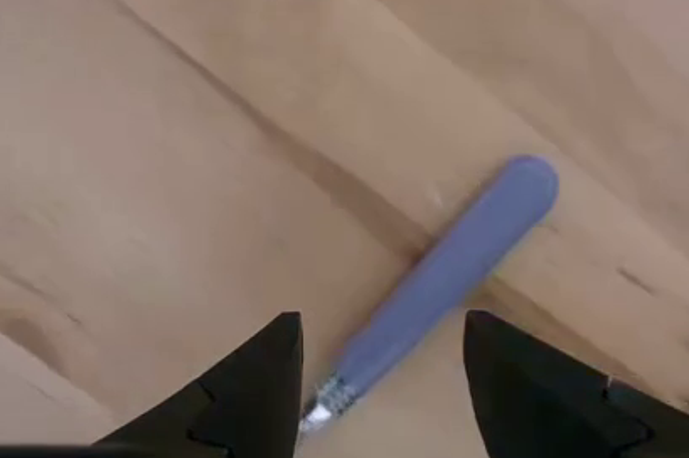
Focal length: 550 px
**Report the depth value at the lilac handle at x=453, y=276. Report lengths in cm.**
17.0

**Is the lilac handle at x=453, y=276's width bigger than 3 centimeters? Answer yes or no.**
no

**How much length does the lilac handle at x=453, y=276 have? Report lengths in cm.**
9.4

